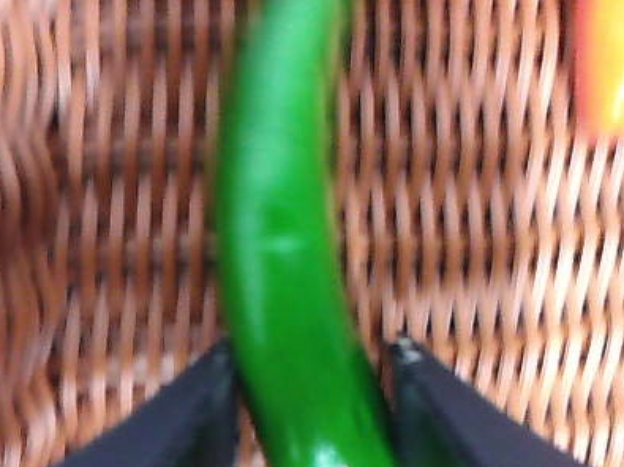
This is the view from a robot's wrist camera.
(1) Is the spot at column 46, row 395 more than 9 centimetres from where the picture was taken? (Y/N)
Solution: Y
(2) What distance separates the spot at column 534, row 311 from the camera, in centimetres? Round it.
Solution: 16
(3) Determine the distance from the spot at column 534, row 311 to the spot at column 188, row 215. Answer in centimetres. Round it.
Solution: 8
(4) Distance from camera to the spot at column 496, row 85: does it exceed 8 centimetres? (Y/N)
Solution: Y
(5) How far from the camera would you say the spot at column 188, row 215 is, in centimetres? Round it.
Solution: 15
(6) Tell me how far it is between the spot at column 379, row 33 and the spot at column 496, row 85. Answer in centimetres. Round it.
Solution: 3
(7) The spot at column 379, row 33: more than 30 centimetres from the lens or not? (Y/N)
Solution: N
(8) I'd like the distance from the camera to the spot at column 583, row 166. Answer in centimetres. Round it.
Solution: 16
